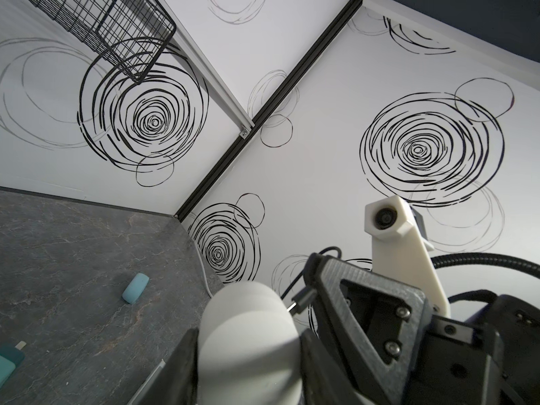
The distance between the lens and point <115, 274> is forty-two centimetres.
The distance between the lens and point <459, 227> is sixty-three centimetres.
The distance between the lens and point <383, 158> is seventy centimetres.
The distance between the lens and point <204, 275> is sixty-five centimetres.
The distance between the lens and point <436, 197> is sixty-five centimetres.
The distance between the lens and point <184, 75> is fifty-four centimetres.
Measured from the camera, point <78, 124> is forty-three centimetres away.
